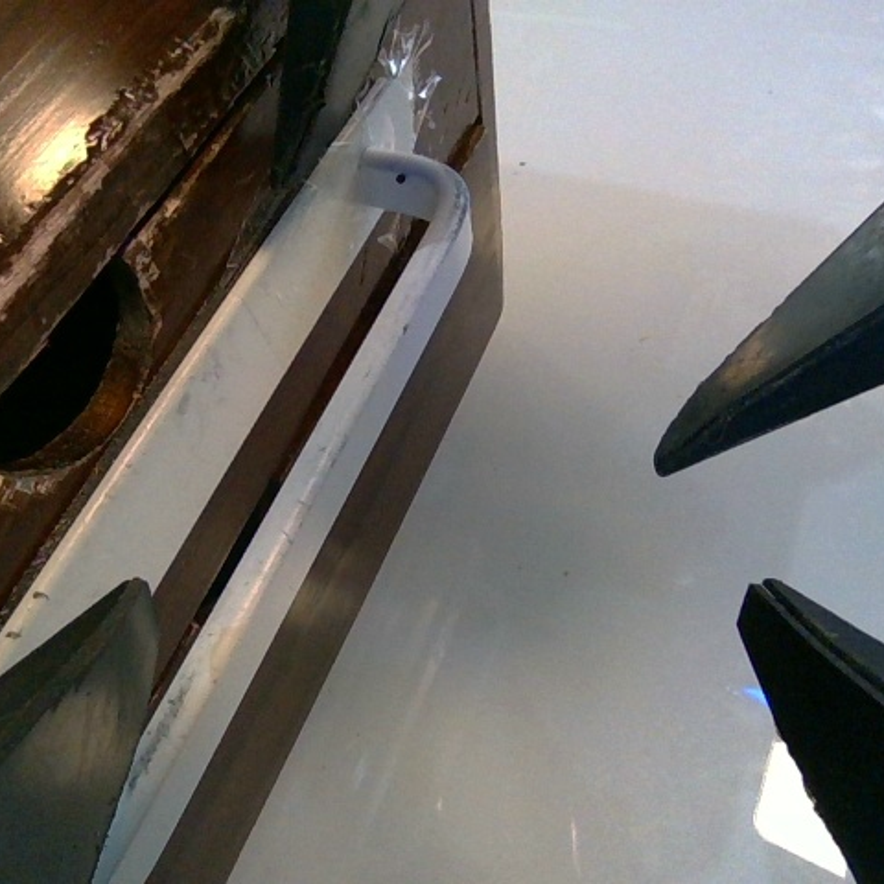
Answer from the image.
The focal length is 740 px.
Query: Tell me the gap between the fingertips and the handle seen at (339,461).
(1) 0.17 metres
(2) 0.35 metres
(3) 0.04 metres
(4) 0.08 metres
Result: 3
